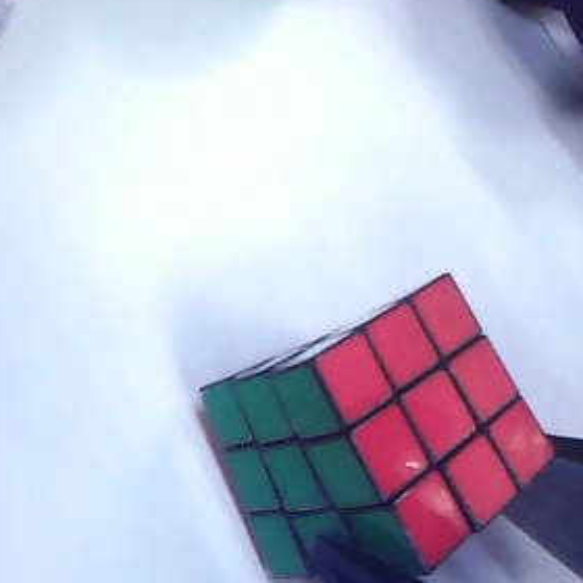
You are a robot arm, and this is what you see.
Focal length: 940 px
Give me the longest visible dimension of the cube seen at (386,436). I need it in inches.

Approximately 3.2 in.

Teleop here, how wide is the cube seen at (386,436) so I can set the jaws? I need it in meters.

Approximately 0.058 m.

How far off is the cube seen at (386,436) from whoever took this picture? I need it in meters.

Approximately 0.226 m.

